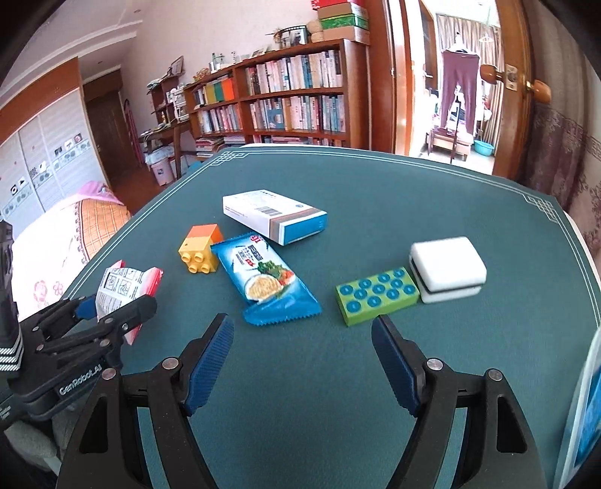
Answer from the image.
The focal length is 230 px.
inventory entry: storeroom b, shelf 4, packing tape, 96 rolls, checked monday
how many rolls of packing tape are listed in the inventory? 96 rolls
camera to the blue noodle packet seen at 265,280 distance pls
[mm] 177
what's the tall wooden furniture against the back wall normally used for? it's normally used for storing and displaying books.
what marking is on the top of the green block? blue round dots
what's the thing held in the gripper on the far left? it's a small white and red plastic packet.
